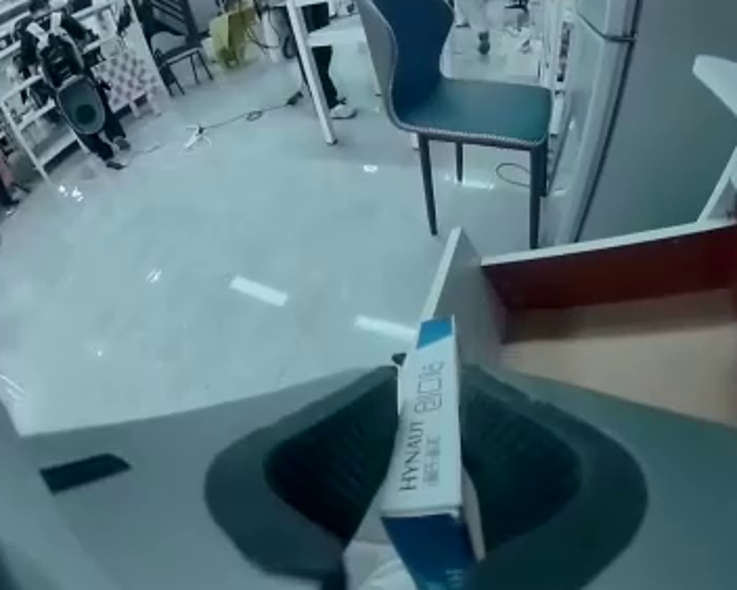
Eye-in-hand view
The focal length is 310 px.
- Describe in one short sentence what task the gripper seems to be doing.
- The gripper is holding a small white and blue box near an open drawer, perhaps to put it in or after taking it out.
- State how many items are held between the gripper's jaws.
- Just one
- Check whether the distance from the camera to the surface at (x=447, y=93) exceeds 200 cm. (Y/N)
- N
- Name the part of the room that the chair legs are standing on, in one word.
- Floor
